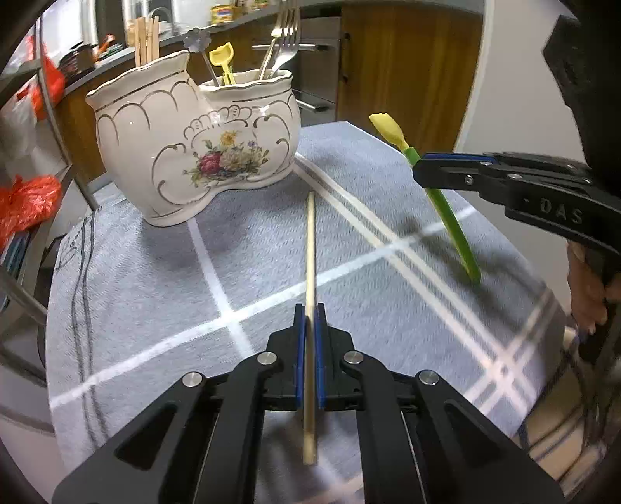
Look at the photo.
<question>When you look at this photo, can you tell me which of the two, the surface at (349, 156) or the yellow-green spoon seen at (225, 62), is positioned farther away from the camera that took it?</question>
<answer>The surface at (349, 156).</answer>
<question>Is the separation between the wooden chopstick seen at (311, 252) and the camera under 10 centimeters?</question>
<answer>No.</answer>
<question>So how far away from us is the white floral ceramic double holder seen at (194, 155) in this picture?</question>
<answer>14.7 centimeters.</answer>
<question>I need to know which of the surface at (167, 131) and the surface at (343, 356) is farther from the camera.</question>
<answer>The surface at (167, 131).</answer>
<question>What is the distance between the yellow-green spoon seen at (225, 62) and the surface at (167, 131), measured point to point?</question>
<answer>10.9 centimeters.</answer>
<question>please estimate depth for the surface at (316, 134)</question>
<answer>27.9 centimeters.</answer>
<question>Give me the direct distance from the white floral ceramic double holder seen at (194, 155) to the wooden chopstick seen at (311, 252).</question>
<answer>11.0 centimeters.</answer>
<question>Next, the distance between the surface at (192, 153) and the surface at (471, 313).</question>
<answer>22.5 centimeters.</answer>
